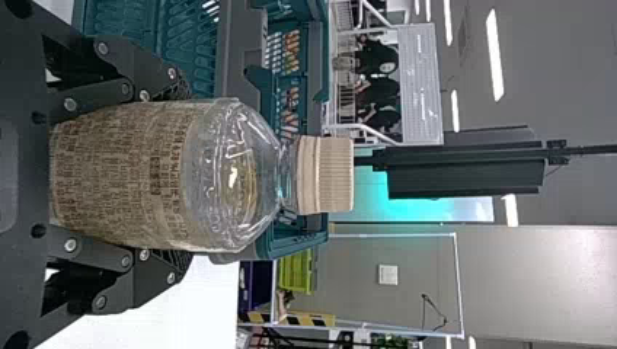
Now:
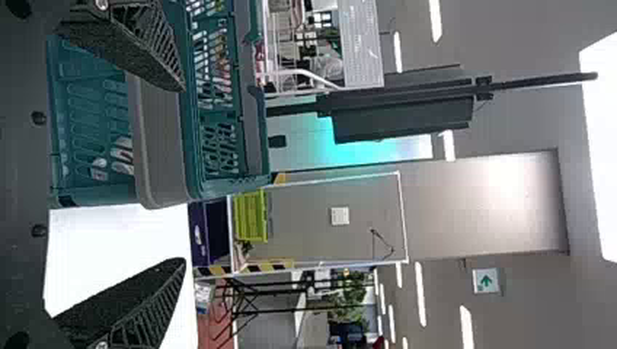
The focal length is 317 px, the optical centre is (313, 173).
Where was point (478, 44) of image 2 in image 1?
[545, 105]
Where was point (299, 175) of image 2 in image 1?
[347, 227]
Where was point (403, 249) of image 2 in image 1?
[458, 322]
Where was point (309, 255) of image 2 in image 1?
[352, 314]
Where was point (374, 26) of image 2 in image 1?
[435, 85]
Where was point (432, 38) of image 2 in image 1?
[493, 97]
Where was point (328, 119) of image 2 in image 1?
[383, 174]
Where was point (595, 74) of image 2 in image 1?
out of view
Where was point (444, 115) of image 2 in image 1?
[511, 178]
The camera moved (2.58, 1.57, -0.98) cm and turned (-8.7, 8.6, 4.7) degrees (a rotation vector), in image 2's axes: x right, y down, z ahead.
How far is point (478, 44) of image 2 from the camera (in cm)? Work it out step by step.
In image 1: (545, 105)
Lens distortion: small
With the camera's turn undone = (545, 105) rotated by (8.7, -8.6, -4.7) degrees = (480, 45)
Parallax in x = 480 - 478 = 2 px, too small to triangulate
Depth ≈ 318.6 cm
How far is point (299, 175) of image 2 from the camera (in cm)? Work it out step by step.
In image 1: (347, 227)
Lens distortion: small
With the camera's turn undone = (347, 227) rotated by (8.7, -8.6, -4.7) degrees = (301, 177)
Parallax in x = 301 - 299 = 2 px, too small to triangulate
Depth ≈ 235.8 cm
